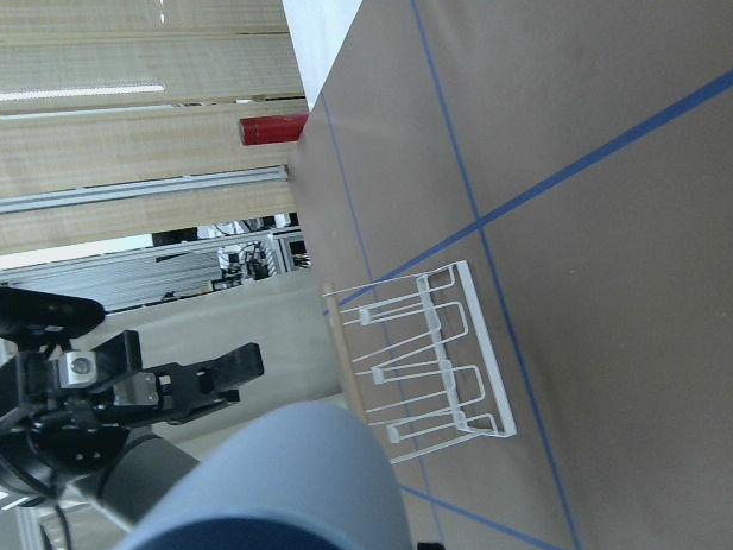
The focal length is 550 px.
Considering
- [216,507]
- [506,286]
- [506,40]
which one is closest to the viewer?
[216,507]

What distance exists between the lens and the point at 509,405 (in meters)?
0.68

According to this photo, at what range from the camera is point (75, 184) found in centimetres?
167.5

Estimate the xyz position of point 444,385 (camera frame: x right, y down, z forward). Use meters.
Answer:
(0.115, 0.163, 0.807)

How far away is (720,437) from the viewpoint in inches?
16.38

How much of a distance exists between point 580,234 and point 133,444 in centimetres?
43.3

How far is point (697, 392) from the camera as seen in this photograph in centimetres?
42.8

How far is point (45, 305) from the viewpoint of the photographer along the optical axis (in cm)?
39.2

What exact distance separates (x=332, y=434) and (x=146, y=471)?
0.37 meters

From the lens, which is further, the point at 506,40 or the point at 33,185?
the point at 33,185

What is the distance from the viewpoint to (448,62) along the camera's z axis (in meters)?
0.66

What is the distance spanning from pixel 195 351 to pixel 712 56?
1727mm

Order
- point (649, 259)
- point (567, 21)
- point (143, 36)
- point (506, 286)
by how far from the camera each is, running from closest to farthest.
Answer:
point (649, 259)
point (567, 21)
point (506, 286)
point (143, 36)

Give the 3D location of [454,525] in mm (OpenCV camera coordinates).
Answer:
(144, 411, 898)

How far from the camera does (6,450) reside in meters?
0.35

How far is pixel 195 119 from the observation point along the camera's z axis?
5.819 ft

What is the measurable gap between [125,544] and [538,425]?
593mm

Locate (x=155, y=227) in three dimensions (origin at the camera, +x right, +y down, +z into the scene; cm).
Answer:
(-70.0, -15.8, 181.1)

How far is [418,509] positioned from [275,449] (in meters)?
1.00

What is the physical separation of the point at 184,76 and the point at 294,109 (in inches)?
15.07

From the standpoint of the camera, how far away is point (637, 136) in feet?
1.42

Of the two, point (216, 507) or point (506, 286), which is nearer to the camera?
point (216, 507)
